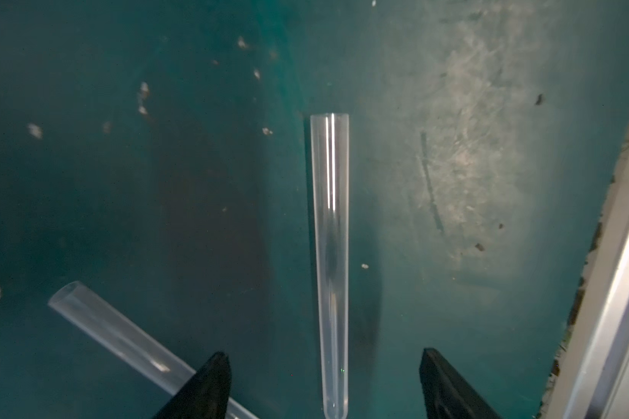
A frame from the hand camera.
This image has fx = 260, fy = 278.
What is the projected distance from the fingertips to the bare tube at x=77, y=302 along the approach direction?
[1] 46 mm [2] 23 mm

1

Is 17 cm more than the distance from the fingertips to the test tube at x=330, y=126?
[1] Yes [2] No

1

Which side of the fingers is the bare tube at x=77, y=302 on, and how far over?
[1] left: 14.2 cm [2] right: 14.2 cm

1

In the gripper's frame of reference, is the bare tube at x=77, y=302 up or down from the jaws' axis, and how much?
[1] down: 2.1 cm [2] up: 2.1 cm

1

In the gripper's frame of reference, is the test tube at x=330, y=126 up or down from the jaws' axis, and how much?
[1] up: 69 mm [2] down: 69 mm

1

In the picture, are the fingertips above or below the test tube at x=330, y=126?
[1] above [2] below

2

